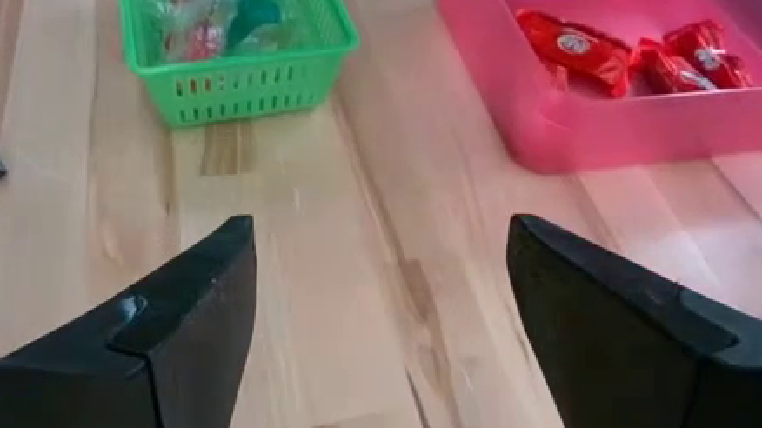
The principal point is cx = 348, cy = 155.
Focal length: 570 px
How far is the red candy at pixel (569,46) from the closed-fingertip point along each camera axis (x forward, y right, z down)? Report x, y, z in cm, measured from the fingertips. -> (26.0, 13.6, -8.6)
Output the position of the red-wrapped candy bar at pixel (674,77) relative to the camera: x, y, z in cm, axes x forward, y right, z down. -> (36.1, 21.1, -4.6)
